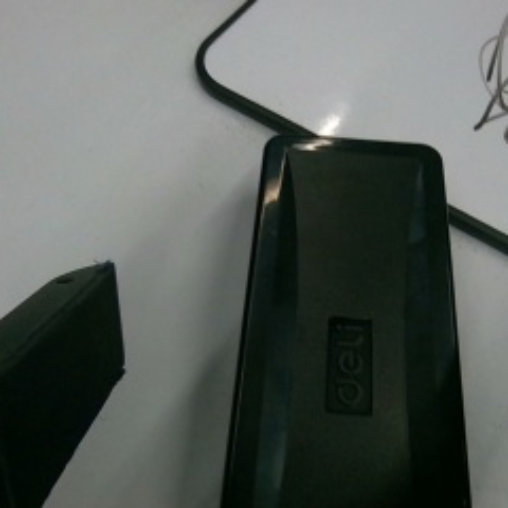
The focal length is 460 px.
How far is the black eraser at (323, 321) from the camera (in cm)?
10.5
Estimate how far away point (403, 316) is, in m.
0.106
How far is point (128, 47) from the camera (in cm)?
18.2
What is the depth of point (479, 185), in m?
0.152
